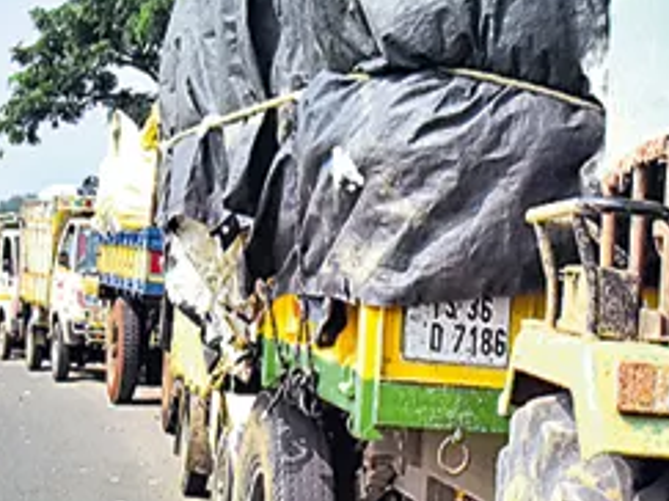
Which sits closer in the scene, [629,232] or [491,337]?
[629,232]

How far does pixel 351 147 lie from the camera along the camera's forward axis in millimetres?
5064

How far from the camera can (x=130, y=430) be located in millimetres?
15424

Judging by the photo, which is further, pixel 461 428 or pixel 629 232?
pixel 461 428

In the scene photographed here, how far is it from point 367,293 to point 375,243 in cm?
16

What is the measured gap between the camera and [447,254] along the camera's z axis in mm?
4906

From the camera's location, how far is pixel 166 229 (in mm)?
7719

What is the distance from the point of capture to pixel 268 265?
20.4 ft

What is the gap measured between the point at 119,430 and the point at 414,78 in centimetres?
1083

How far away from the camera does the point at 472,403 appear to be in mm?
5239

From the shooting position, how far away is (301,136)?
17.9 ft

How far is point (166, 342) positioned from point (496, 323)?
27.3ft

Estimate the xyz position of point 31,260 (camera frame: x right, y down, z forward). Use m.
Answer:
(-4.44, 0.14, 23.63)

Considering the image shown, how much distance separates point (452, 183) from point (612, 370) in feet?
5.28

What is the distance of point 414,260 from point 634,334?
4.20 ft

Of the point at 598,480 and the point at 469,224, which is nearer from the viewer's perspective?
the point at 598,480

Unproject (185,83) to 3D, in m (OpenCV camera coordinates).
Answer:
(-0.69, -0.78, 7.48)

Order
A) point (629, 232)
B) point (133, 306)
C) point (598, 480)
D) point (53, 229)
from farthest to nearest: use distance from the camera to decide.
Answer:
point (53, 229) → point (133, 306) → point (629, 232) → point (598, 480)

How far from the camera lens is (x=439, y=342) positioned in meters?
5.18

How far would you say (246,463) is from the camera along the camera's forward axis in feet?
22.2

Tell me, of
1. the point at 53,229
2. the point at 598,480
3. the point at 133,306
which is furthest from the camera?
the point at 53,229

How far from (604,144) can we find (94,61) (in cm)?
2690

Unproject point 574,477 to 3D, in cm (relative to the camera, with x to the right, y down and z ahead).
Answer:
(51, 48, 350)
